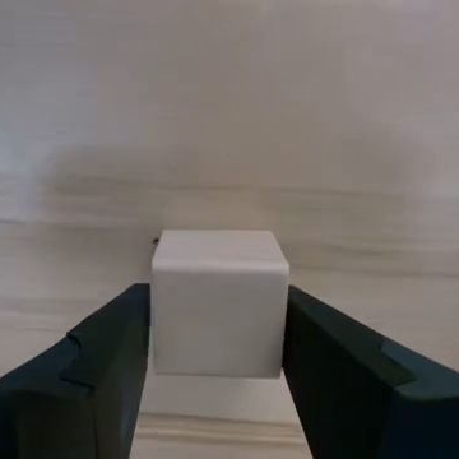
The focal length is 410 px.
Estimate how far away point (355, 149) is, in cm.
11.1
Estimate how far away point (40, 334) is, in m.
0.132
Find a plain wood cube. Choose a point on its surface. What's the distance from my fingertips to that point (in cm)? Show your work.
Where the fingertips would meet: at (219, 305), depth ≈ 11.0 cm
Plain wood cube: at (219, 293), depth ≈ 9.3 cm
Ahead = object depth - fingertip depth = 9.3 - 11.0 = -1.7 cm
Right of the fingertips ≈ -0.1 cm
Down from the fingertips ≈ -0.5 cm
Total distance = √(ahead² + right² + down²) = √((-1.7)² + (-0.1)² + (-0.5)²) = 1.8 cm
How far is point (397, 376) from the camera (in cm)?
6.2
